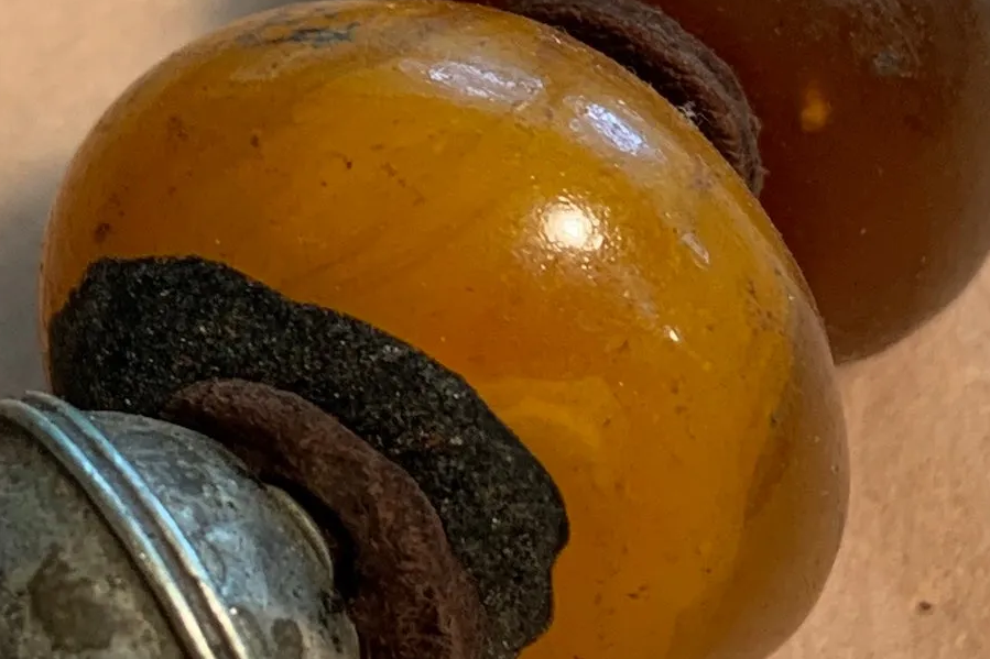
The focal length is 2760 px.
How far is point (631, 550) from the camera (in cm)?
13.0
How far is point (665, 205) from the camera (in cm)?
13.0
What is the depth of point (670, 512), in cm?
13.0
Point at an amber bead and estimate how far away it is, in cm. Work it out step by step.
Location: (517, 306)
Endpoints: (218, 35), (822, 577)
Apparent span = sqrt((822 - 218)^2 + (577 - 35)^2) = 812 px
Real span ≈ 3.9 cm
Distance from the camera = focal length * real span / apparent span = 2760 * 3.9 / 812 = 13.3 cm
